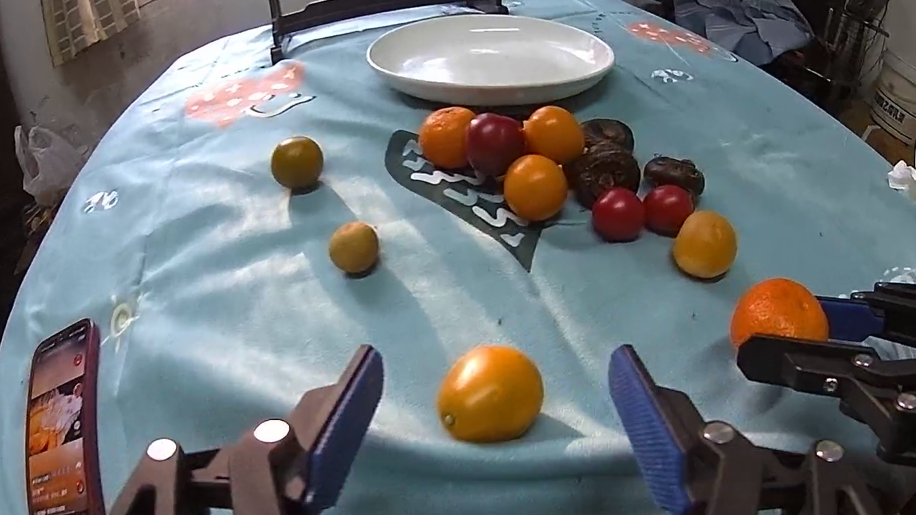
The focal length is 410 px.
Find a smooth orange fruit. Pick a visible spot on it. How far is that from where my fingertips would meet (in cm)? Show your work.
Where the fingertips would meet: at (493, 350), depth ≈ 13.1 cm
Smooth orange fruit: at (490, 393), depth ≈ 13.7 cm
Forward = object depth − fingertip depth = 13.7 − 13.1 = 0.6 cm
Right of the fingertips ≈ -0.1 cm
Down from the fingertips ≈ 1.8 cm
Straight-line distance = √(forward² + right² + down²) = √(0.6² + (-0.1)² + 1.8²) = 1.9 cm
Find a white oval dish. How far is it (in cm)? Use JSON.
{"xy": [492, 59], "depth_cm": 43.3}
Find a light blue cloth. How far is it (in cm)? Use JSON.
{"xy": [227, 322], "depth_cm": 18.7}
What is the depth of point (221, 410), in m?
0.147
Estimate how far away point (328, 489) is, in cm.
6.7
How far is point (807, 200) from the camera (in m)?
0.261
